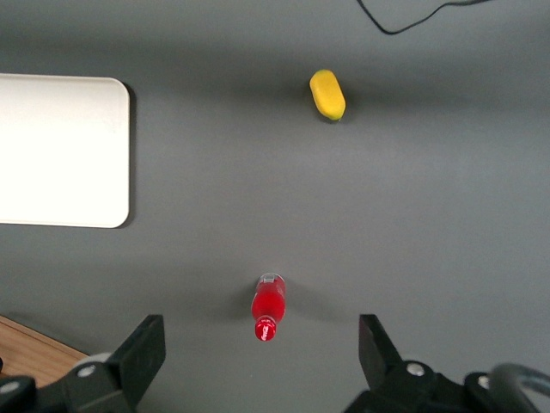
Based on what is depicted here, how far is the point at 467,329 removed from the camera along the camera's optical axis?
62.6 centimetres

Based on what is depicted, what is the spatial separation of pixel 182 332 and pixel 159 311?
0.198ft

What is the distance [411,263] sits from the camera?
0.61 metres

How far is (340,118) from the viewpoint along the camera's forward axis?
0.57m

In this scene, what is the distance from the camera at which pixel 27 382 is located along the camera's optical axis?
0.11 metres

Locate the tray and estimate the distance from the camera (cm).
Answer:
(60,163), 60.0 cm

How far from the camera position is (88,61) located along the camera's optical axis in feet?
1.92

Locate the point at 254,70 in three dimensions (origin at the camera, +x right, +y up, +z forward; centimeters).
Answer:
(-4.3, 24.1, 58.7)

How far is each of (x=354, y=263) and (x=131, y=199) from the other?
430mm

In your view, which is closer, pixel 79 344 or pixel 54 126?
pixel 54 126

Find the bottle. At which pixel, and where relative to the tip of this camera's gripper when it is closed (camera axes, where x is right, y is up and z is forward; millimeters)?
(267, 305), offset (-7, -93, 333)

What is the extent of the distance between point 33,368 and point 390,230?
0.71 m

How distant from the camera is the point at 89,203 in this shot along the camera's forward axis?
606 mm

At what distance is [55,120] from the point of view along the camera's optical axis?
59.3 cm

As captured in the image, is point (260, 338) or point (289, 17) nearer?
point (260, 338)

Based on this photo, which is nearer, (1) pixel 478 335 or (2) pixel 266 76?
(2) pixel 266 76

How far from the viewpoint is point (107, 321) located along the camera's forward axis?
628mm

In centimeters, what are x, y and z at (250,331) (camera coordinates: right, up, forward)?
(-5.5, -23.8, 62.9)

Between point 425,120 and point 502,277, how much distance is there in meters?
0.33
